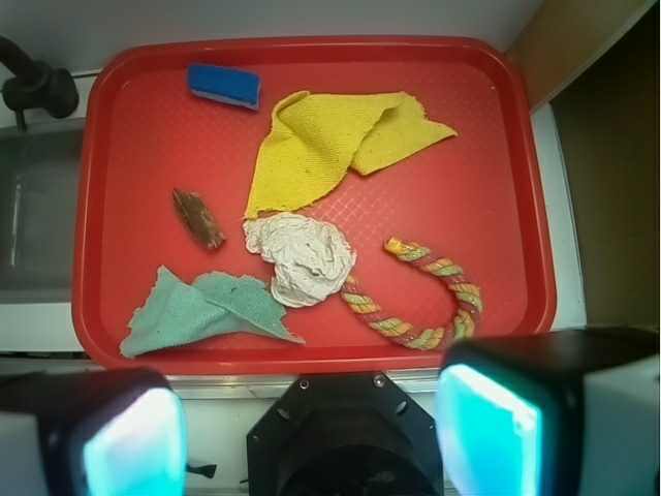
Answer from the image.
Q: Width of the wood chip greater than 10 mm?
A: yes
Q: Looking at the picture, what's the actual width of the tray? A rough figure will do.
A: about 406 mm
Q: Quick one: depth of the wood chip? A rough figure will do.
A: about 282 mm
